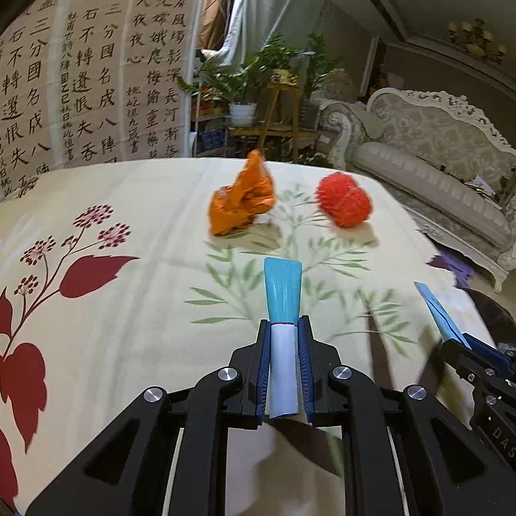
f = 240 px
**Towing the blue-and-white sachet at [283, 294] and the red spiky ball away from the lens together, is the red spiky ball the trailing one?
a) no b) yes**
a) no

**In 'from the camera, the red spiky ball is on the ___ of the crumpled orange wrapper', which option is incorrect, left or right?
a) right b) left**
b) left

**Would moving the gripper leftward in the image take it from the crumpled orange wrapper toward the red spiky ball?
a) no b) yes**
a) no

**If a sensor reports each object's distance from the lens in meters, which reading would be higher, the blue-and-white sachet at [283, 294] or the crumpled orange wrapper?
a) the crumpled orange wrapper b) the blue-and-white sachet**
a) the crumpled orange wrapper

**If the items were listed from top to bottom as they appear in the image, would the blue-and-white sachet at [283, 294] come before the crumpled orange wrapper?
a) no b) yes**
a) no

